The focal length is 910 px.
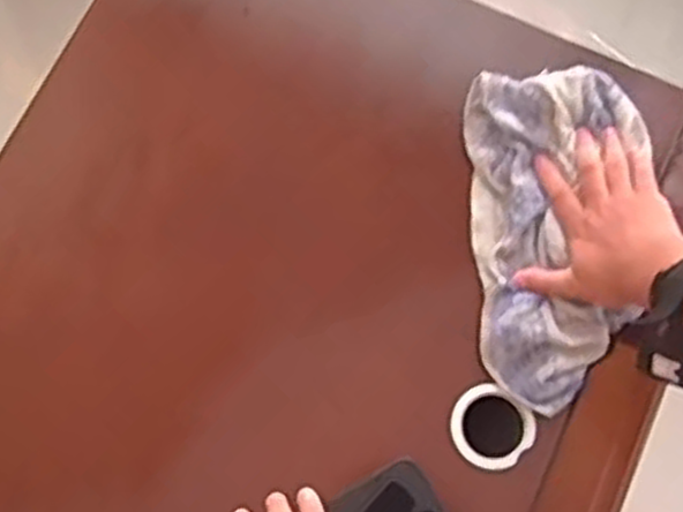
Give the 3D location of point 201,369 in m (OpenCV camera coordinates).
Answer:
(-0.111, 0.091, 0.724)

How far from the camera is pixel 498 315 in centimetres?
68.8

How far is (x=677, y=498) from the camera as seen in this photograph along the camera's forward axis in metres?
1.380

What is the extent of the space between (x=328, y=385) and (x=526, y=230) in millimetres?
204

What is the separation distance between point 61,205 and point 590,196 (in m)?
0.415

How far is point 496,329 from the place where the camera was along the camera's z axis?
2.248 feet

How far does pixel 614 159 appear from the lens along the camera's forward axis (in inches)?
27.49

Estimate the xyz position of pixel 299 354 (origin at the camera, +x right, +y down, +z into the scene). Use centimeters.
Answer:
(-3.4, 8.1, 73.9)

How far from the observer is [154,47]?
786 millimetres

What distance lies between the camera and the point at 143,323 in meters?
0.717

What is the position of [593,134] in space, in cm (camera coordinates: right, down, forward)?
(20.1, -9.7, 71.6)

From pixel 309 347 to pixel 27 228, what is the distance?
0.798ft

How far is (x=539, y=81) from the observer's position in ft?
2.340

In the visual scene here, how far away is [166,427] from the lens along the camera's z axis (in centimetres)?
71.5

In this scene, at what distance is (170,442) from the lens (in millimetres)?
715

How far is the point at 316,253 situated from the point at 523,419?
0.213m

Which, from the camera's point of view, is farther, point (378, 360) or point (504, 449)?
point (378, 360)

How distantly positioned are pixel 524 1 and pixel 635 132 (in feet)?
3.106

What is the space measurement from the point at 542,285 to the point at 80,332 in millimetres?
359
